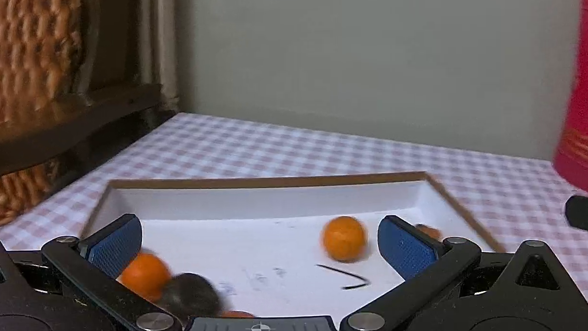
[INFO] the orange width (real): 4.2 centimeters.
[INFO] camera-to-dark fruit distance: 21.9 centimeters.
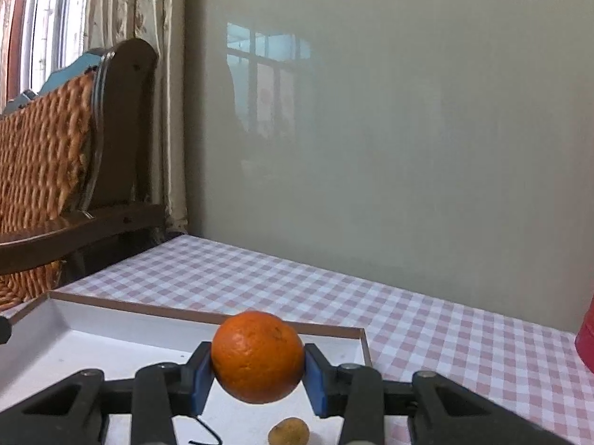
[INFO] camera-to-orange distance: 11.4 centimeters.
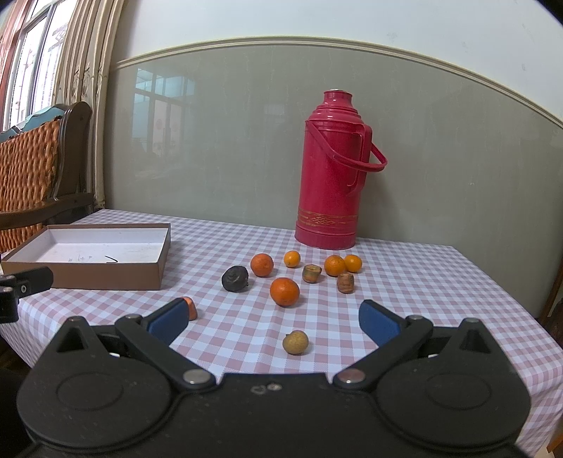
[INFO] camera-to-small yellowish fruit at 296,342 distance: 26.3 centimeters.
